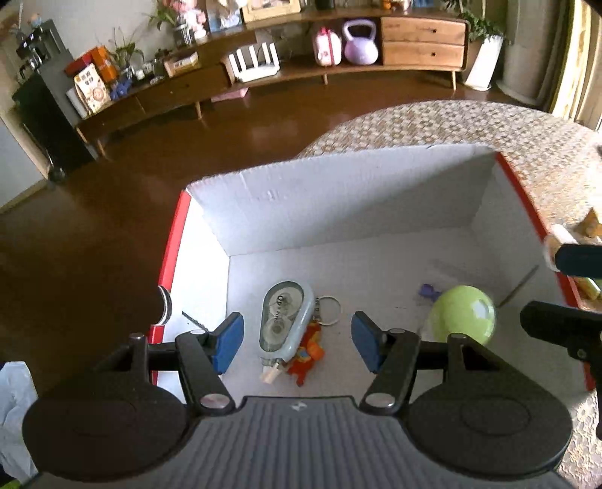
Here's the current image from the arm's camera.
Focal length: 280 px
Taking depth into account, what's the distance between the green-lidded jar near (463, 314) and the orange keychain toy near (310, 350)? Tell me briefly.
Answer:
Approximately 12.6 centimetres.
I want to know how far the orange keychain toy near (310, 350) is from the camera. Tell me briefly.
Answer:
22.6 centimetres.
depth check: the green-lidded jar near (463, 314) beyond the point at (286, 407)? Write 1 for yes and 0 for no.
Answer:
1
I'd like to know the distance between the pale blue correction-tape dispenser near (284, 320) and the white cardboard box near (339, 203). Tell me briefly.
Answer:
Roughly 11.3 centimetres in a straight line.
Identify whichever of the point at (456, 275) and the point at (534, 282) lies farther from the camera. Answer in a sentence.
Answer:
That would be the point at (456, 275).
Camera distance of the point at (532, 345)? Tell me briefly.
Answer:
Roughly 16.2 centimetres from the viewpoint.
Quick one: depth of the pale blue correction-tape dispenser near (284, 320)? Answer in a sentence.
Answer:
The camera is 23.6 centimetres from the pale blue correction-tape dispenser near (284, 320).
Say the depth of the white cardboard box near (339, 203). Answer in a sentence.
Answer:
The camera is 25.1 centimetres from the white cardboard box near (339, 203).
